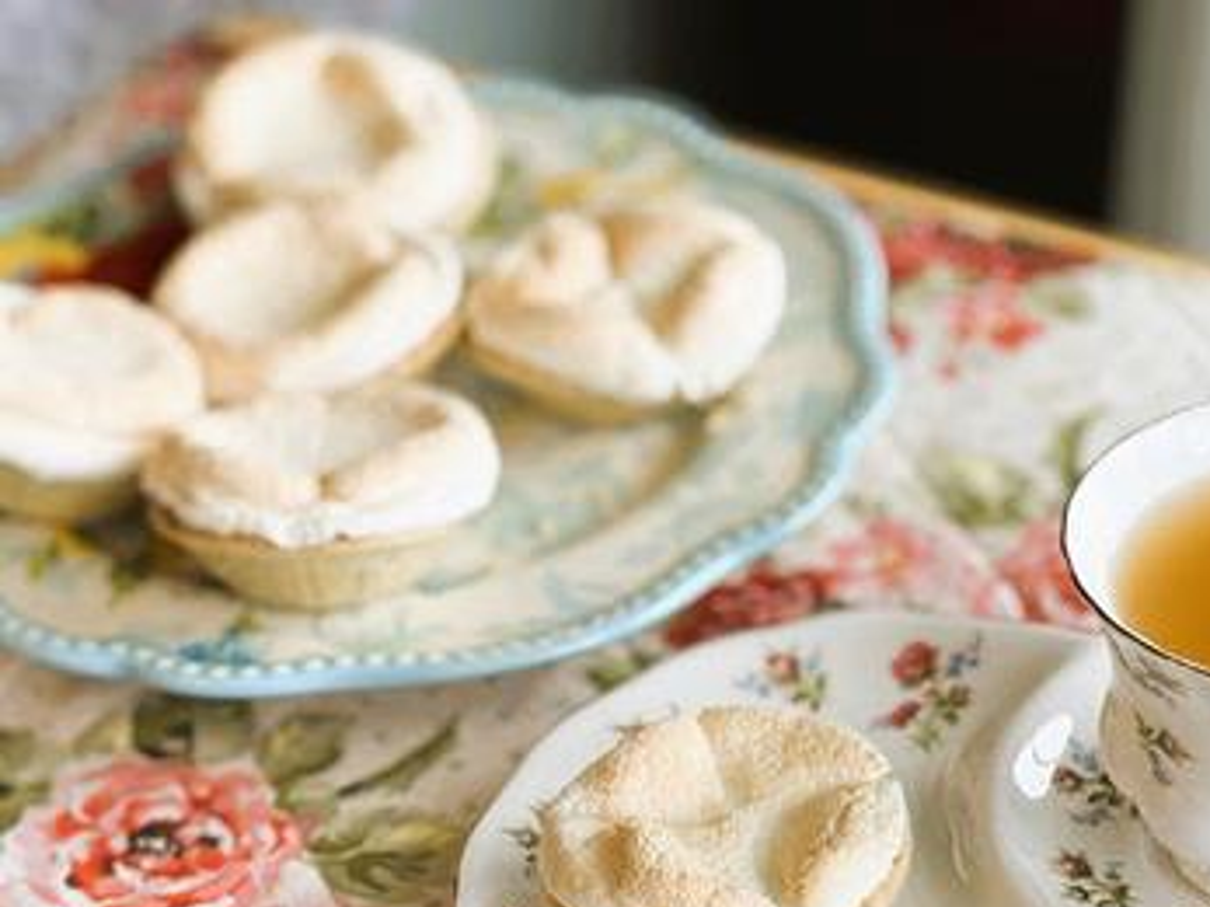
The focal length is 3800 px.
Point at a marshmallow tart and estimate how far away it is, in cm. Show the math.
Pixel: (723, 852)
Endpoints: (545, 894), (904, 814)
Size in the image = √((904 − 545)² + (894 − 814)²) = 368 px
Actual size ≈ 6.5 cm
Depth = focal length × actual size ÷ size in the image = 3800 × 6.5 ÷ 368 = 67.1 cm
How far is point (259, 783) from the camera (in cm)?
74.5
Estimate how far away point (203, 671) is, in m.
0.746
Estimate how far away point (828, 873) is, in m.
0.659
